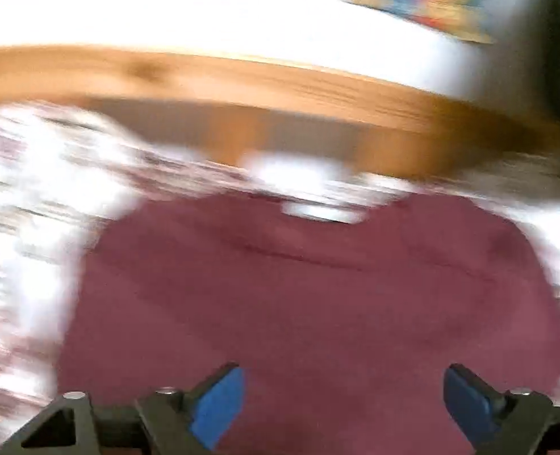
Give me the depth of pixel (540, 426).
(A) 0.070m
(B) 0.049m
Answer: A
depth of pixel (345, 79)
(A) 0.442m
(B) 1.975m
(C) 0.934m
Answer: A
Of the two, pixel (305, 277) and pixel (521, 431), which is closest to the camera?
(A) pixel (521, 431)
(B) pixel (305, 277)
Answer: A
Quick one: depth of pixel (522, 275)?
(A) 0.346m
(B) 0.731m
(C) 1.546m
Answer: A
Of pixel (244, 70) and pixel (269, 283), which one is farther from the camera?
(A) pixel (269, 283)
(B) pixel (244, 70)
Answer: B
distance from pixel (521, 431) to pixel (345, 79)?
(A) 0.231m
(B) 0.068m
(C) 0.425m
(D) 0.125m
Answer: C
